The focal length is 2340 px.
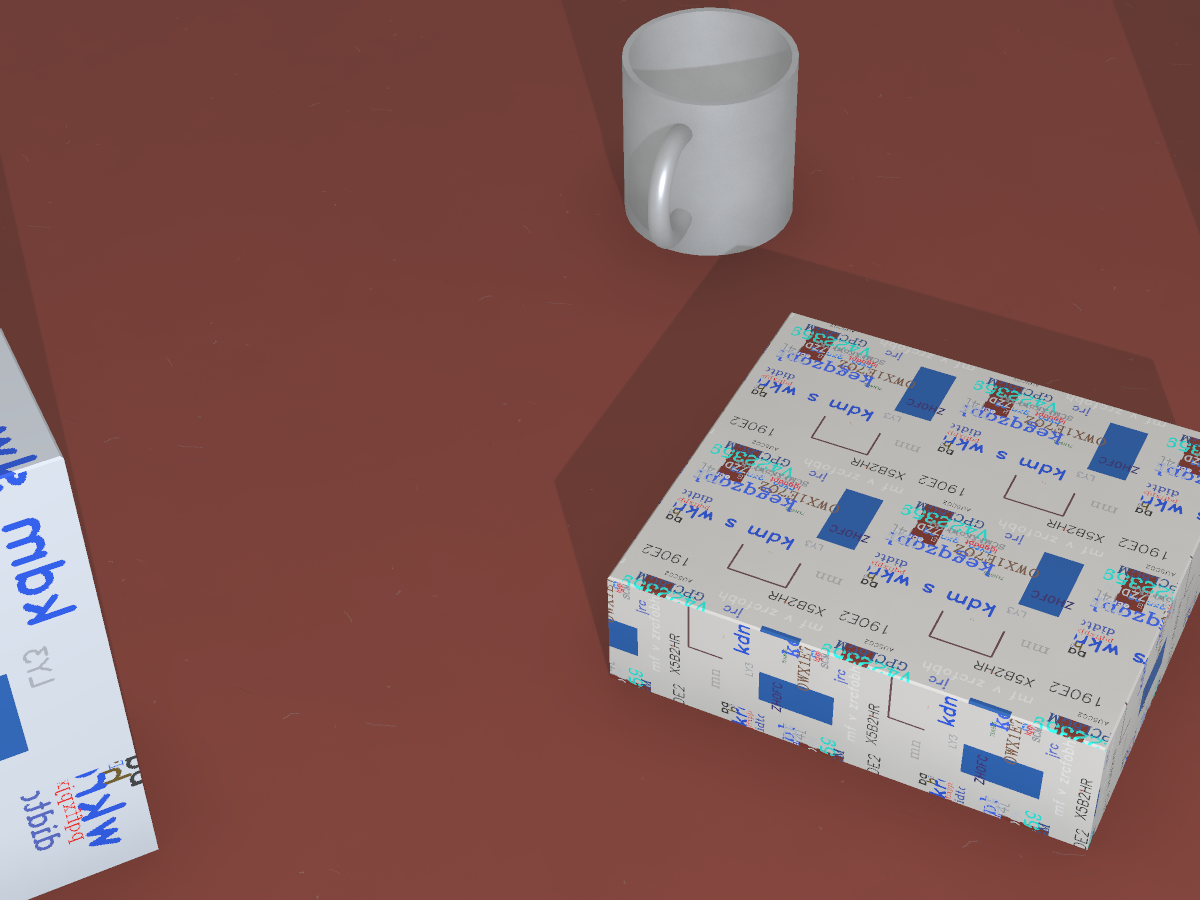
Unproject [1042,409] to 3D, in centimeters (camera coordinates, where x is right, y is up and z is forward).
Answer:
(17.4, 1.6, 92.3)

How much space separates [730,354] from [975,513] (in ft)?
0.62

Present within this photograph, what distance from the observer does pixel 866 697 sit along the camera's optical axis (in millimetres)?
836

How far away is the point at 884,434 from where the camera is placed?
35.98 inches

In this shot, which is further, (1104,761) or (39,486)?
(1104,761)

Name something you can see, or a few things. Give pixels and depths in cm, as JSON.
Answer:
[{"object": "mug", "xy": [709, 148], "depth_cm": 104.8}]

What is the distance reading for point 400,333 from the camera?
1.05m

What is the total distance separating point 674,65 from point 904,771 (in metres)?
0.40

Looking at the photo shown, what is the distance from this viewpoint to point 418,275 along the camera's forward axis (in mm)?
1083

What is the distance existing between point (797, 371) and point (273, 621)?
0.759 feet

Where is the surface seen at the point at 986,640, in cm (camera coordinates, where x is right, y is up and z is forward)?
(13.7, -6.8, 83.3)

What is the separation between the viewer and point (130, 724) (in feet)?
2.91

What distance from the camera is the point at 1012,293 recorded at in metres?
1.06

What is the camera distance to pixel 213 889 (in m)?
0.83

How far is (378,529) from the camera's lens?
37.83 inches

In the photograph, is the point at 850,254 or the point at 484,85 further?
the point at 484,85

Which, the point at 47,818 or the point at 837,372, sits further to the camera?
the point at 837,372

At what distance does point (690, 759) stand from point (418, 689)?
0.11 meters
